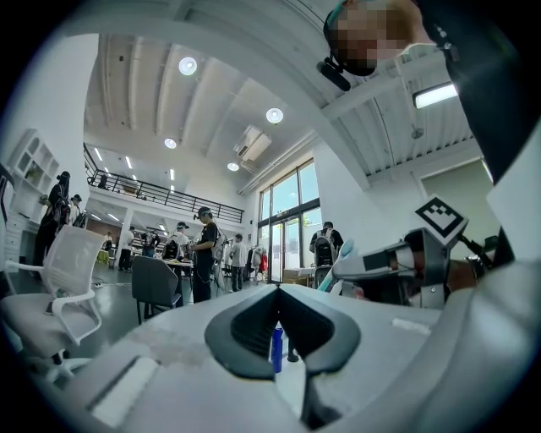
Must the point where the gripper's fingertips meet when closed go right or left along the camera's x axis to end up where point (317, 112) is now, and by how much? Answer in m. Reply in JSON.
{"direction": "right", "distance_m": 0.456}

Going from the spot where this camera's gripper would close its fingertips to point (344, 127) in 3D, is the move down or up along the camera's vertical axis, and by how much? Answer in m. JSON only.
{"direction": "up", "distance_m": 1.310}

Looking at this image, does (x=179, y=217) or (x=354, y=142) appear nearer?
(x=354, y=142)

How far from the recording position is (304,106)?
1.018m

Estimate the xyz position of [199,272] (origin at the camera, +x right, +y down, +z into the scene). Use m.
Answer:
(-0.917, 0.665, 1.395)

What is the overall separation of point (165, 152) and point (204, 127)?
2.450 m

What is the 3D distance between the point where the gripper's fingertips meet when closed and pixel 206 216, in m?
1.803

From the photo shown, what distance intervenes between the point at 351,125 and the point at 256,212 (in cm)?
473.2

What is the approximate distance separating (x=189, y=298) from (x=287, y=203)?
12.886ft

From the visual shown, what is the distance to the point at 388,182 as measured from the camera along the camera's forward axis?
75.53 inches

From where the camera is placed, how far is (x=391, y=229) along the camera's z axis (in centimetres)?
178.7

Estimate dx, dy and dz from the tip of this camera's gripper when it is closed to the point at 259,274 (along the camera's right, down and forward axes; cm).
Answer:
(-47.0, 184.8, 408.1)

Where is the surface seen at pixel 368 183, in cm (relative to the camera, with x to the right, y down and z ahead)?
(188.2, -71.2, 213.5)

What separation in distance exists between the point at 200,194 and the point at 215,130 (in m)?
2.882

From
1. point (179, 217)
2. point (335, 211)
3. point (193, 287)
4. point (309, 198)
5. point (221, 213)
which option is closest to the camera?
point (193, 287)

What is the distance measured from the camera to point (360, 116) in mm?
1153

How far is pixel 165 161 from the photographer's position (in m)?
4.630

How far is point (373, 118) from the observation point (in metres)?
1.129

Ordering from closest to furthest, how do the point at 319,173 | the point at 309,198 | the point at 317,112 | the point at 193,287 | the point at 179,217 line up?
1. the point at 317,112
2. the point at 193,287
3. the point at 319,173
4. the point at 309,198
5. the point at 179,217

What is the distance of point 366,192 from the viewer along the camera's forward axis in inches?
89.31

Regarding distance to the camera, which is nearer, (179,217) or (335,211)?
(335,211)

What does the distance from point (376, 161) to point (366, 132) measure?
0.744m

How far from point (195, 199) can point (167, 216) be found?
1.413 metres

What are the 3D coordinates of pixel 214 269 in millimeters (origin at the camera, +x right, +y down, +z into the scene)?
(-803, 678, 1578)

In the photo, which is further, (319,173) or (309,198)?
(309,198)

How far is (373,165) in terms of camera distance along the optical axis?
6.338ft

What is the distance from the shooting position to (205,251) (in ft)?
4.931
